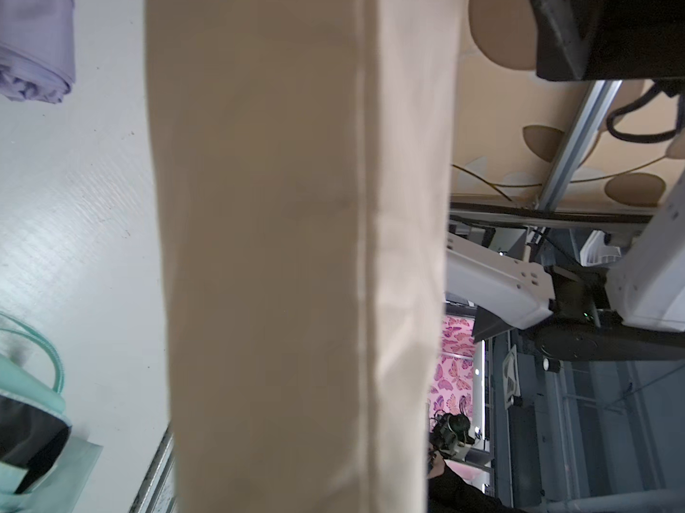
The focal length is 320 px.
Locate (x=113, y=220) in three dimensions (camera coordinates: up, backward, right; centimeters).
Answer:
(2.2, -19.0, -15.0)

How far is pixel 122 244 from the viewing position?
0.198 m

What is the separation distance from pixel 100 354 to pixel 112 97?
0.155 m

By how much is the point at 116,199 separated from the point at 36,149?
0.051m

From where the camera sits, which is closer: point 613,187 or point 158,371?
point 158,371

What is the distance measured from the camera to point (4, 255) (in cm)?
13.3

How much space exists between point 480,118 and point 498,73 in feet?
0.237

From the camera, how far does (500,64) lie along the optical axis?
0.537 meters

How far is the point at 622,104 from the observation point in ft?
1.788

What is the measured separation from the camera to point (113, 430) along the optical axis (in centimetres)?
20.5

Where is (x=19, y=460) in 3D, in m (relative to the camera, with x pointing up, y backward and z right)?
(-0.079, -0.113, -0.133)

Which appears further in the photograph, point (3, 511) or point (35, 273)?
point (35, 273)

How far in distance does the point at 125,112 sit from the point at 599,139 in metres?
0.690

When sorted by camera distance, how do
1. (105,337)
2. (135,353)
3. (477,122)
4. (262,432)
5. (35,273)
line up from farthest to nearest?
1. (477,122)
2. (135,353)
3. (105,337)
4. (35,273)
5. (262,432)

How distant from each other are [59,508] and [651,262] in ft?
1.550

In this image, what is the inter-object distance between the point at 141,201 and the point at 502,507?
1120mm

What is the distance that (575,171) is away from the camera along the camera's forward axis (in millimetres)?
645

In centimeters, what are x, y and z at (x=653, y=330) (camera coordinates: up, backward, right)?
(-6.5, -35.2, 28.9)

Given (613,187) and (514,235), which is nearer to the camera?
(613,187)

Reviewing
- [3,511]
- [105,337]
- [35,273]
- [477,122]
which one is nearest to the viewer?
[3,511]

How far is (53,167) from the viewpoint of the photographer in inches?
5.97

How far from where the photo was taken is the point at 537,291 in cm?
38.2

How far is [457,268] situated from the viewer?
1.223 ft
